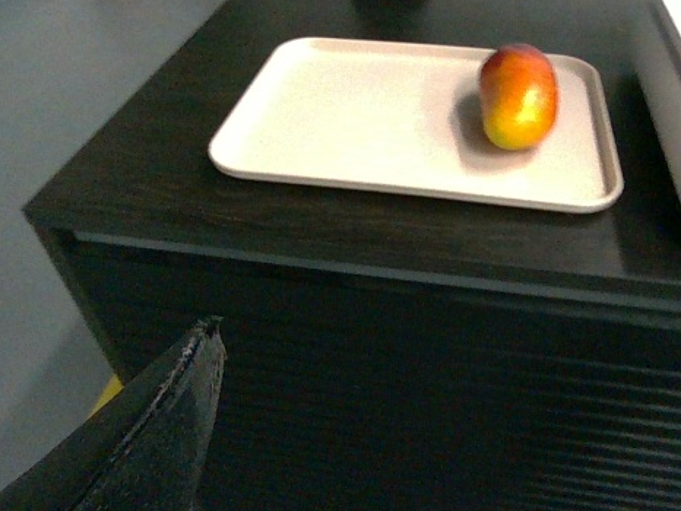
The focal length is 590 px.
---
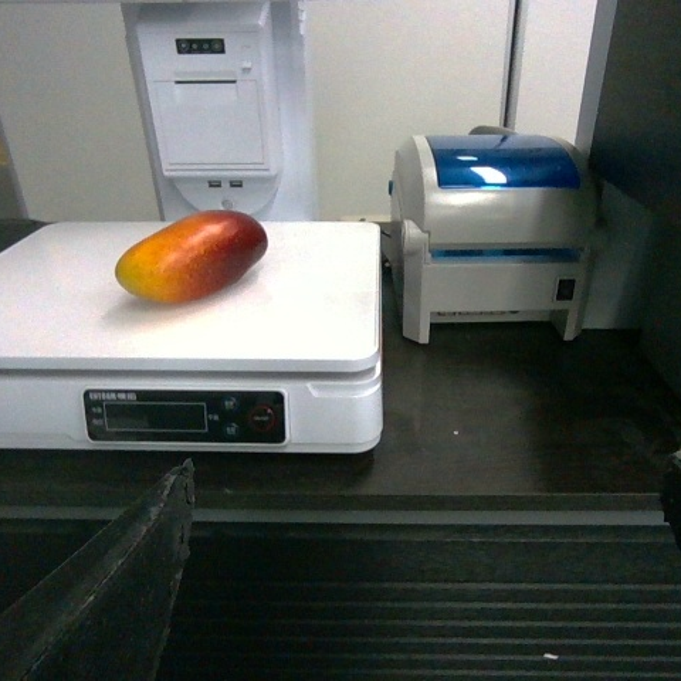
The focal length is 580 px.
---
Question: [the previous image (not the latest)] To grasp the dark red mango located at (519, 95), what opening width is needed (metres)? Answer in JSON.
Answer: {"estimate_m": 0.059}

